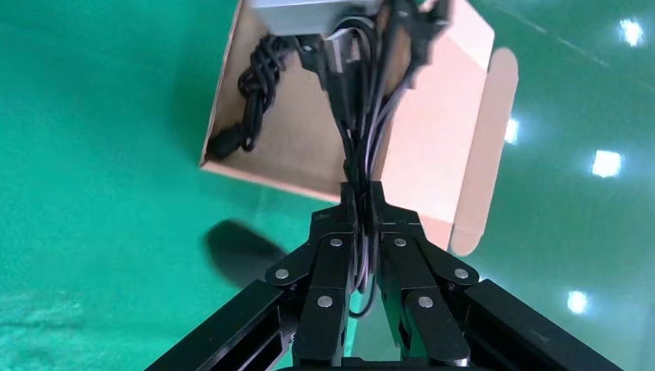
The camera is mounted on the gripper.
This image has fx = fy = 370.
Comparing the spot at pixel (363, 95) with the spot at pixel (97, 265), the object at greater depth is the spot at pixel (97, 265).
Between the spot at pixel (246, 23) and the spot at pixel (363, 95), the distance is 271 mm.
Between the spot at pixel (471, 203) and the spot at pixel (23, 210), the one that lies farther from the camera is the spot at pixel (471, 203).
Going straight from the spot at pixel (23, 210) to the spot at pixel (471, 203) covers 483 mm.
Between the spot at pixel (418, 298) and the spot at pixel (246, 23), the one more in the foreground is the spot at pixel (418, 298).
